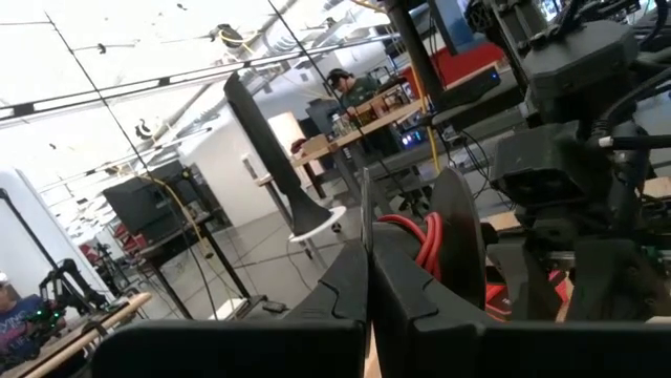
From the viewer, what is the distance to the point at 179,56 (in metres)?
3.867

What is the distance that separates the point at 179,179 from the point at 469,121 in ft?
7.267

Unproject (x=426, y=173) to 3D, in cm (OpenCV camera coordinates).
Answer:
(69.0, -14.6, 266.7)

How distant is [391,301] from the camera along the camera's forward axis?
0.239 ft

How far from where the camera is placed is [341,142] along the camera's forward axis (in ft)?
8.499

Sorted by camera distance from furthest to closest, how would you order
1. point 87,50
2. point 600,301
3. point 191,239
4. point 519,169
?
point 87,50 > point 191,239 > point 519,169 > point 600,301

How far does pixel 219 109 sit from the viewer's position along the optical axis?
5.409 metres

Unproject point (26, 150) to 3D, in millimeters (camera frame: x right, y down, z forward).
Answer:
(-3407, -455, 3676)

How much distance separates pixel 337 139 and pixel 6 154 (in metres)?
3.568

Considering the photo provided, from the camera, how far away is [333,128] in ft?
9.111

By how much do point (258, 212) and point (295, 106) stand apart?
5.811 ft

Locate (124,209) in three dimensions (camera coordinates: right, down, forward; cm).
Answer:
(-147.5, 11.8, 232.4)

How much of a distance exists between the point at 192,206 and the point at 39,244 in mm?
1028

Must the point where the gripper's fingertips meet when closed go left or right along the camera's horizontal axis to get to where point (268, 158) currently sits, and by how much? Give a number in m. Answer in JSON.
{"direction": "left", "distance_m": 0.411}

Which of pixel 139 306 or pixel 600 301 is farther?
pixel 139 306

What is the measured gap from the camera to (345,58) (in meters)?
5.152

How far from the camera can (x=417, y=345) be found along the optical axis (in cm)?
5.9

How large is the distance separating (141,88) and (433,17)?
326.2cm

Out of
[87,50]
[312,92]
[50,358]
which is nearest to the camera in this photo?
[50,358]

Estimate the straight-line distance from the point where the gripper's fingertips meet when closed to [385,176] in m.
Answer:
2.683

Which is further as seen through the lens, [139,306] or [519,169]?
[139,306]

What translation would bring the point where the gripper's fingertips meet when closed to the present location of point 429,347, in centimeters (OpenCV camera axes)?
(0.4, 0.6, -5.5)

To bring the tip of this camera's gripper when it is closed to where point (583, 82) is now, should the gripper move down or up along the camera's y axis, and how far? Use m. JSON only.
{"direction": "up", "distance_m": 0.091}

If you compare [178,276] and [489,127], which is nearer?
[489,127]

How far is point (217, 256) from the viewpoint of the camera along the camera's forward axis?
2887mm

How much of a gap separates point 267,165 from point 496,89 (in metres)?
1.386

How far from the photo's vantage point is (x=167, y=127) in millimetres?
5126
